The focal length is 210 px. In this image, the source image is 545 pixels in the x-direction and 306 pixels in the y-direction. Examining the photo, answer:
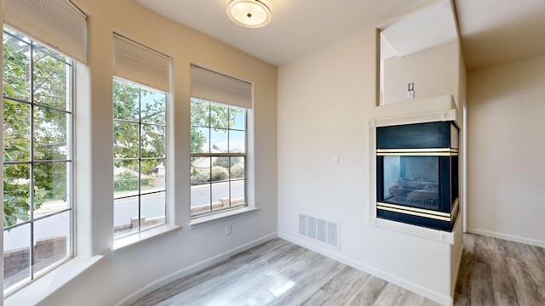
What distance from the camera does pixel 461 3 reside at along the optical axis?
6.65 feet

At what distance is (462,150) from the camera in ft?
10.7

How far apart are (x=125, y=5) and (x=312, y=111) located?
2.40 metres

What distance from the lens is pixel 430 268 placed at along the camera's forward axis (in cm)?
202

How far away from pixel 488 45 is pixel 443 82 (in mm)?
1196

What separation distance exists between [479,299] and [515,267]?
3.81 feet

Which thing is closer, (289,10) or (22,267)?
(22,267)

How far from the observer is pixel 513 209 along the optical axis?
3.35m

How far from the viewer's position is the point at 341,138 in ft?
9.05

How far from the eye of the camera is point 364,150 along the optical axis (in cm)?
253

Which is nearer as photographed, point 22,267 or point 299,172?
point 22,267

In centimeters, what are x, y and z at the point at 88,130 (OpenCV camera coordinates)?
(-150, -18, 169)

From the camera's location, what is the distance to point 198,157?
2637mm

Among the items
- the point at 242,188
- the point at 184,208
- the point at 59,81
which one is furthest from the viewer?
the point at 242,188

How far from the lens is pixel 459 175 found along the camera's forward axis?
103 inches

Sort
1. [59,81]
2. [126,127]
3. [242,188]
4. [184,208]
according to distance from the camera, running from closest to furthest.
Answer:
[59,81]
[126,127]
[184,208]
[242,188]

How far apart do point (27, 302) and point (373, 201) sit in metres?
2.86

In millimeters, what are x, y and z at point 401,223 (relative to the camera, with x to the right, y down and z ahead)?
(1352, 745, 2180)

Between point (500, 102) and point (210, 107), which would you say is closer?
point (210, 107)

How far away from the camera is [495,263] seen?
2672 mm

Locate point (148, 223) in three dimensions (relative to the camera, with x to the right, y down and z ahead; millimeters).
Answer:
(-1312, 744, 2201)

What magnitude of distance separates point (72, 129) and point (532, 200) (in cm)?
591

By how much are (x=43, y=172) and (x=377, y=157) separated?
2957 millimetres
